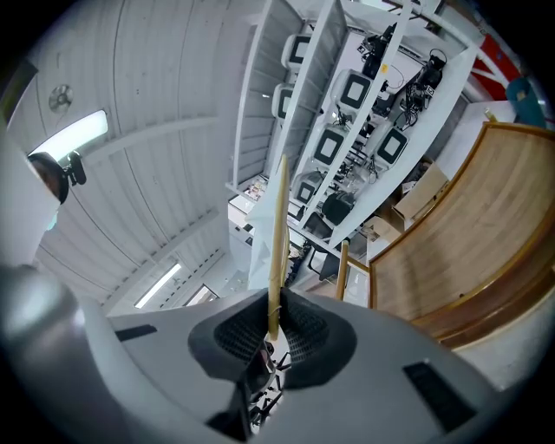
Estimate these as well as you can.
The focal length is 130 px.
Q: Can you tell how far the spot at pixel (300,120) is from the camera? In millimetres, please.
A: 919 mm
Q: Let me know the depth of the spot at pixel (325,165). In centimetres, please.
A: 90.9 cm
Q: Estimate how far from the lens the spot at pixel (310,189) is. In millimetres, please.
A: 1215 mm
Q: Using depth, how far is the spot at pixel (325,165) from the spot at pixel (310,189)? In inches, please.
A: 12.9 in
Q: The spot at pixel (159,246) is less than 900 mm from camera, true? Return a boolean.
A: False
